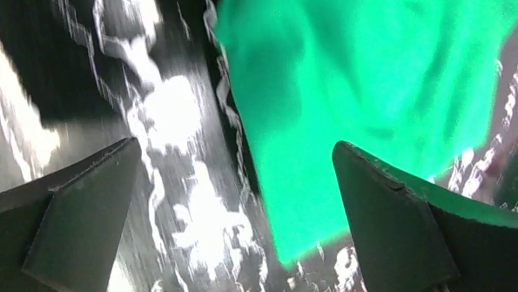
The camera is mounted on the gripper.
the green cloth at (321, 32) less than 40 millimetres from the end effector fingertips
True or false?
Answer:
false
